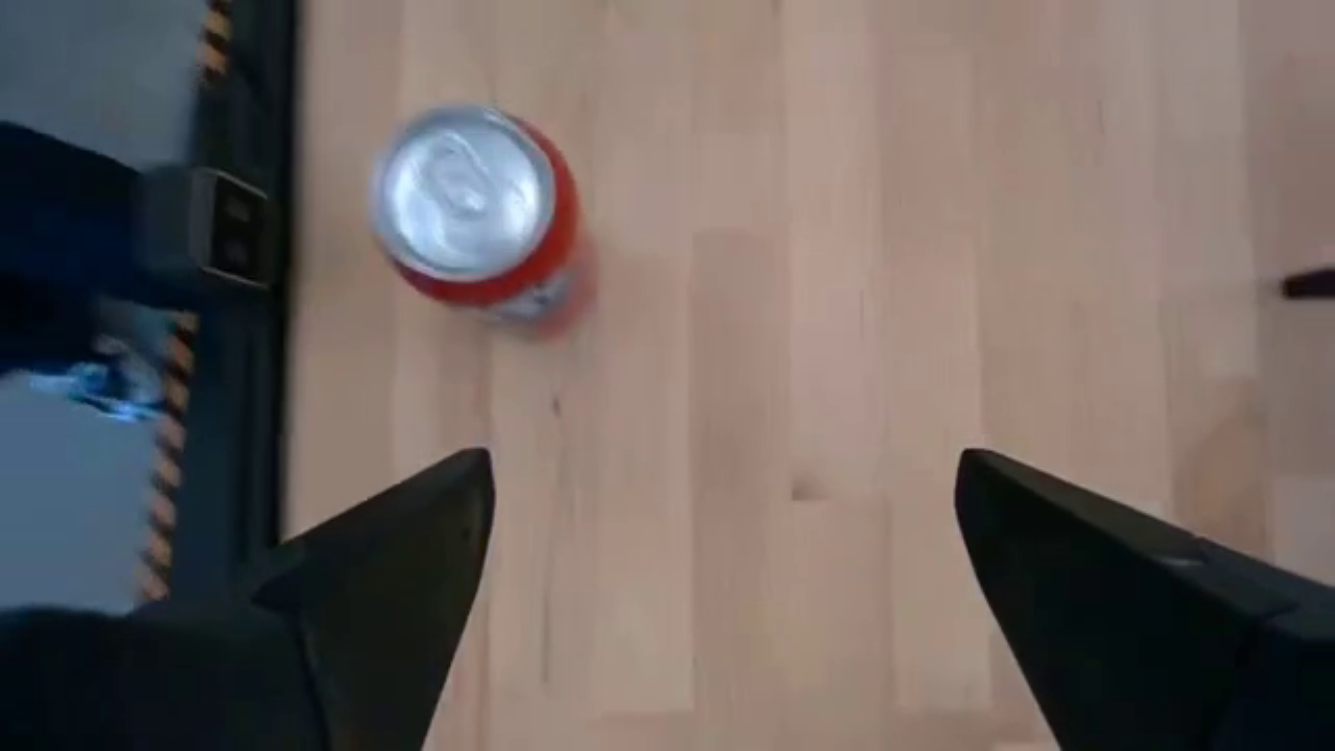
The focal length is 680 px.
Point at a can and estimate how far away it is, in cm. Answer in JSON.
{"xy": [474, 199], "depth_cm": 20.2}
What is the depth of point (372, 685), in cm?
7.1
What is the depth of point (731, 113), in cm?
33.2
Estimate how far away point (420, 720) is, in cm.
8.3
